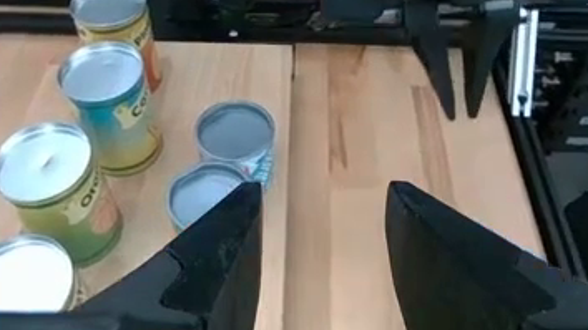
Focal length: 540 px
1. Counting the silver-topped can located at (236, 125) and the tomato can located at (110, 10), how many lie further left in the image than the tomato can located at (110, 10): none or one?
None.
2. If you packed items into a bag while scanning the picture left to right, would the silver-topped can located at (236, 125) go in after the tomato can located at (110, 10)?
Yes.
